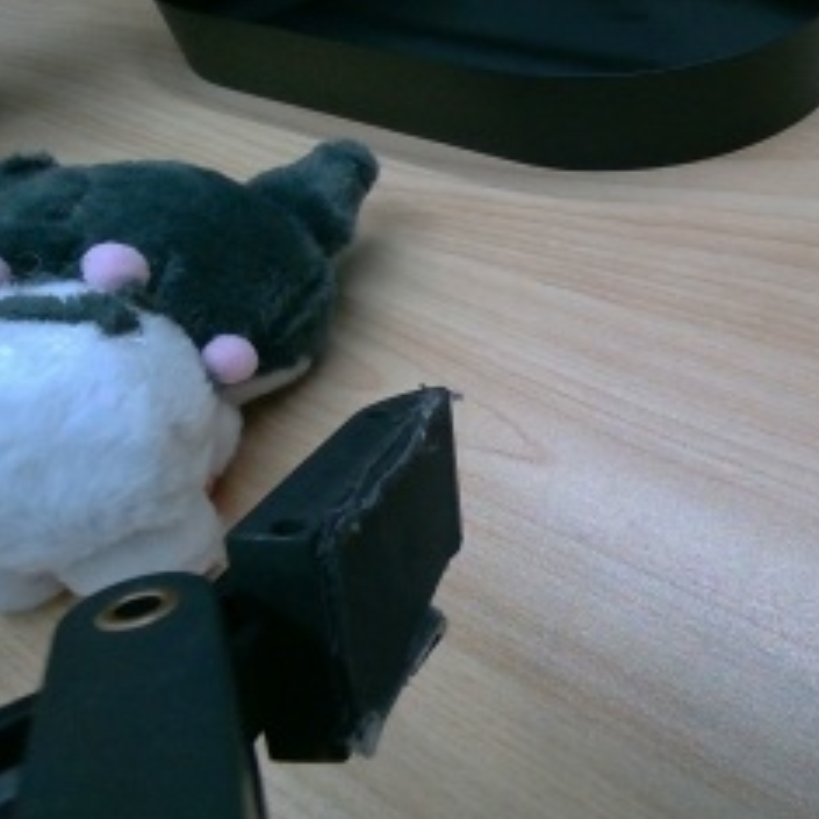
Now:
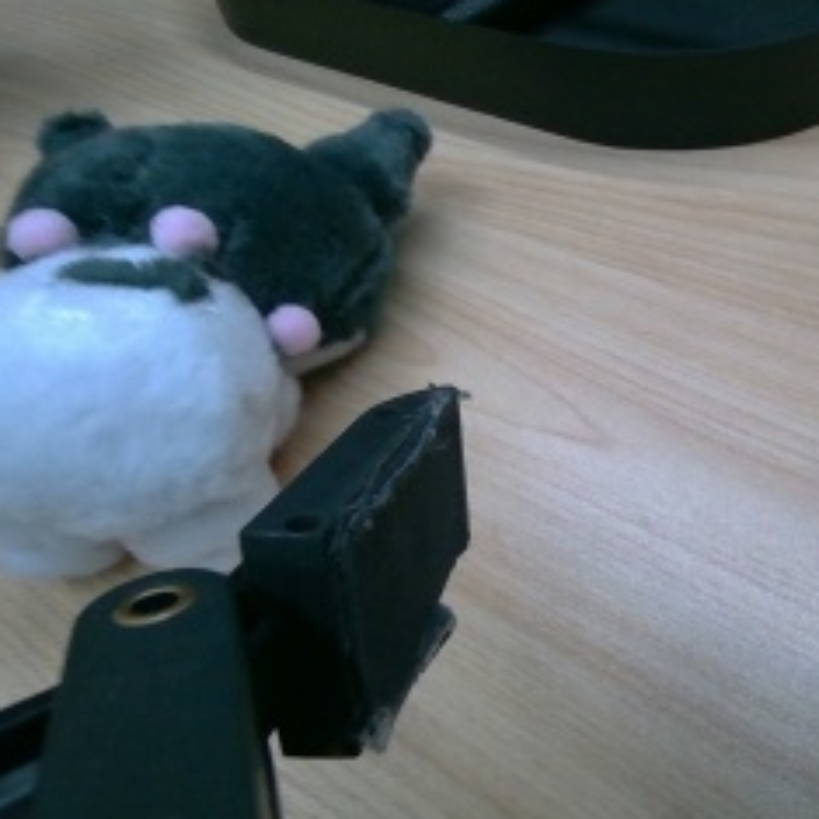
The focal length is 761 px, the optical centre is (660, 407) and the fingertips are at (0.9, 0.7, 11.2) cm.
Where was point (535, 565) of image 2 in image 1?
[471, 582]
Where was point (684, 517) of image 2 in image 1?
[620, 529]
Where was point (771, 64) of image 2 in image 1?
[713, 81]
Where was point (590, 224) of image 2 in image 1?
[536, 246]
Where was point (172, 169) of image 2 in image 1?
[107, 206]
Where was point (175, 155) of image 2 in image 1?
[111, 192]
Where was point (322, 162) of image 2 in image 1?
[262, 194]
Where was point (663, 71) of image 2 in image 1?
[605, 92]
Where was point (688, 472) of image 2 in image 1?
[623, 484]
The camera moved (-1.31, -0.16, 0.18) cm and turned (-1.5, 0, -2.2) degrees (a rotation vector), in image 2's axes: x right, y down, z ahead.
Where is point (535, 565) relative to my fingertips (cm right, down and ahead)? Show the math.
Match in image 1: (471, 582)
Lens distortion: small
With the camera's turn undone = (471, 582) rotated by (1.5, 0, 2.2) degrees = (466, 554)
Shift in x = 466 - 535 = -69 px
Pixels from centre = 466 - 660 = -194 px
Depth = (focal length × move right - pixels from centre × move ahead) / shift = (761 × (-1.31) - (-194) × 0.18) / (-69) = (-996.91 - (-34.92)) / (-69) = -961.99 / (-69) = 13.9 cm
Right of the camera = (x - centre x) × depth / focal length = (535 - 660) × 13.9 / 761 = -2.3 cm
Down from the camera = (y - centre y) × depth / focal length = (565 - 407) × 13.9 / 761 = 2.9 cm
Offset = (right, down, depth) - fingertips = (-2.3, 2.9, 13.9) - (0.9, 0.7, 11.2) = (-3.2, 2.2, 2.7) cm
If I closed now, would that point be between the fingertips? no
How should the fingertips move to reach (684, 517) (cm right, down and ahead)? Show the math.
Match in image 1: (620, 529)
Lens distortion: small
With the camera's turn undone = (620, 529) rotated by (1.5, 0, 2.2) degrees = (616, 507)
Shift in x = 616 - 684 = -68 px
Pixels from centre = 616 - 660 = -44 px
Depth = (focal length × move right - pixels from centre × move ahead) / shift = (761 × (-1.31) - (-44) × 0.18) / (-68) = (-996.91 - (-7.92)) / (-68) = -988.99 / (-68) = 14.5 cm
Right of the camera = (x - centre x) × depth / focal length = (684 - 660) × 14.5 / 761 = 0.5 cm
Down from the camera = (y - centre y) × depth / focal length = (517 - 407) × 14.5 / 761 = 2.1 cm
Offset = (right, down, depth) - fingertips = (0.5, 2.1, 14.5) - (0.9, 0.7, 11.2) = (-0.4, 1.4, 3.3) cm
If I closed now, would that point be between the fingertips? no
